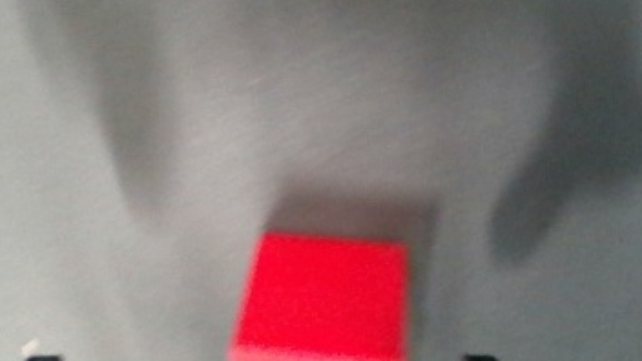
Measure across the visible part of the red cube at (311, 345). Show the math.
Actual size ≈ 3.4 cm
Edges: (233, 339), (403, 353)
Size in pixels = √((403 - 233)² + (353 - 339)²) = 171 px
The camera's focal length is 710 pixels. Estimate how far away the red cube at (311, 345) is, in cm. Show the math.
Depth = focal length · actual size / size in pixels = 710 · 3.4 / 171 = 14.1 cm
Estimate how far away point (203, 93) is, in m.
0.15
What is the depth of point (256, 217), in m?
0.17
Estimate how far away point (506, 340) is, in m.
0.18
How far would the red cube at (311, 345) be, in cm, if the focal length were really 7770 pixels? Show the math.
Depth = focal length · actual size / size in pixels = 7770 · 3.4 / 171 = 154.5 cm
